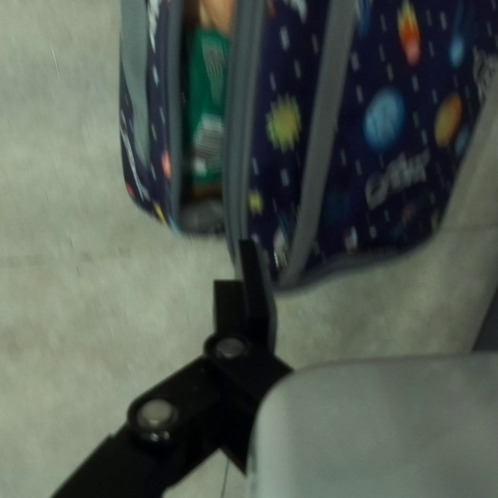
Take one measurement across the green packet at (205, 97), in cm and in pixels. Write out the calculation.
Real size ~ 7.5 cm
Edges: (201, 195), (208, 29)
Apparent size = sqrt((208 - 201)**2 + (195 - 29)**2) = 166 px
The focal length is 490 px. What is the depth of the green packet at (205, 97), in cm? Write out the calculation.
Depth = focal length * real size / apparent size = 490 * 7.5 / 166 = 22.1 cm
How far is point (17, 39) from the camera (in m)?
0.252
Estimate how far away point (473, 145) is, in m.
0.426
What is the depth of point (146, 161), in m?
0.244
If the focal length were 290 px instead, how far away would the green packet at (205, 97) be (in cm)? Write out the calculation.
Depth = focal length * real size / apparent size = 290 * 7.5 / 166 = 13.1 cm
